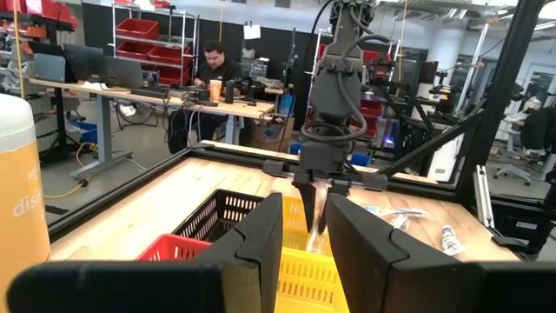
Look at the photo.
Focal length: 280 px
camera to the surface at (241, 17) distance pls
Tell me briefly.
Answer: From the viewpoint of this photo, the surface at (241, 17) is 416.4 centimetres away.
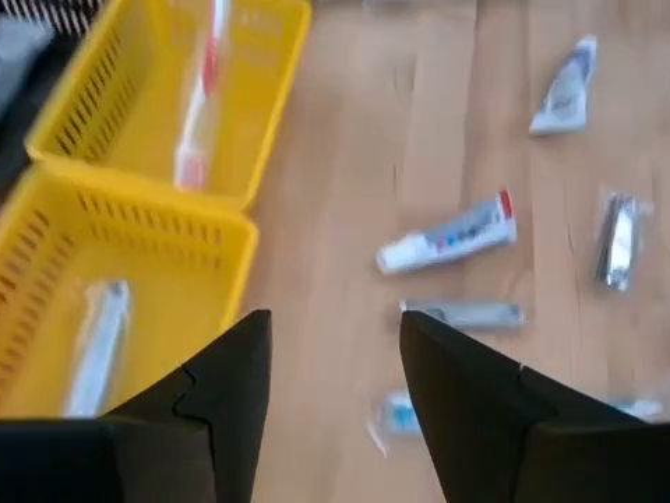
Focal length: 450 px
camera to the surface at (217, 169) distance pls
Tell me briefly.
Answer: From the viewpoint of this photo, the surface at (217, 169) is 28.2 centimetres away.
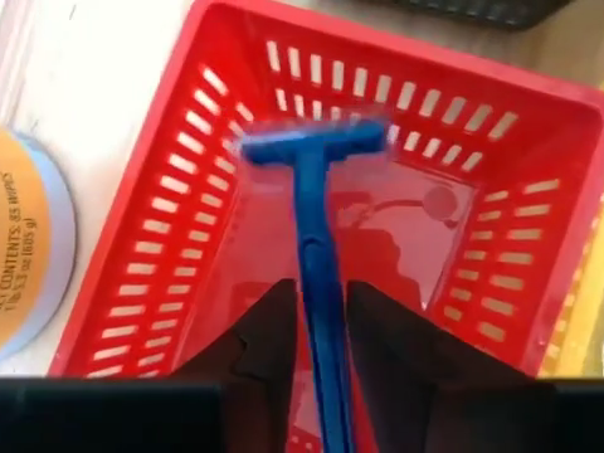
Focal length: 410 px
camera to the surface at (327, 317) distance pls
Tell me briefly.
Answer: From the viewpoint of this photo, the surface at (327, 317) is 10.5 centimetres away.
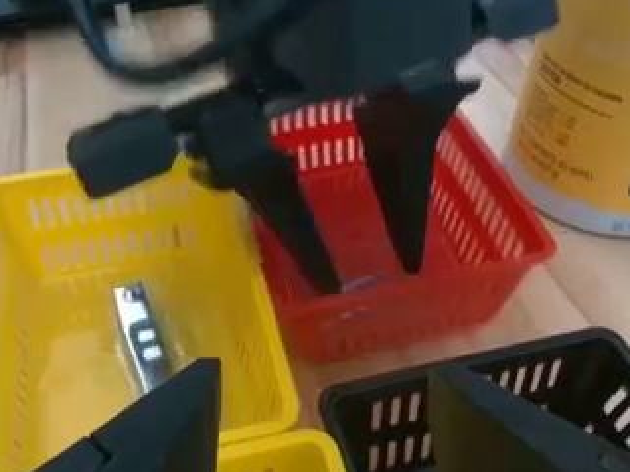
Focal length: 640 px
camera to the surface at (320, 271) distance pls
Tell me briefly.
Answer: From the viewpoint of this photo, the surface at (320, 271) is 24.9 centimetres away.
